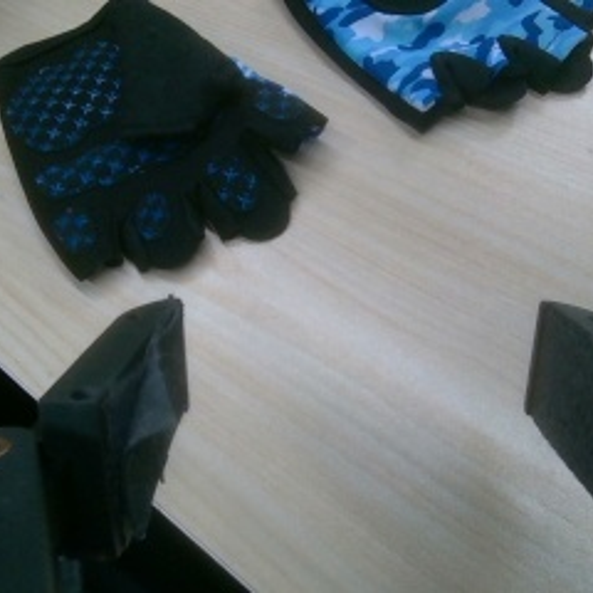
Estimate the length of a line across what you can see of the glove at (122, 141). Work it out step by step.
True span ≈ 8.9 cm
Edge pixels: (21, 176), (281, 89)
Apparent span = √((281 - 21)² + (176 - 89)²) = 274 px
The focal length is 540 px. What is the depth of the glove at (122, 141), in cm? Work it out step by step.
Distance = focal length × true span / apparent span = 540 × 8.9 / 274 = 17.5 cm
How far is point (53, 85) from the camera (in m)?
0.192
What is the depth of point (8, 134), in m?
0.182
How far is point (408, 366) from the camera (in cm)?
13.7
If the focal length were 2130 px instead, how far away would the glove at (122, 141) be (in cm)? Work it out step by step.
Distance = focal length × true span / apparent span = 2130 × 8.9 / 274 = 69.2 cm
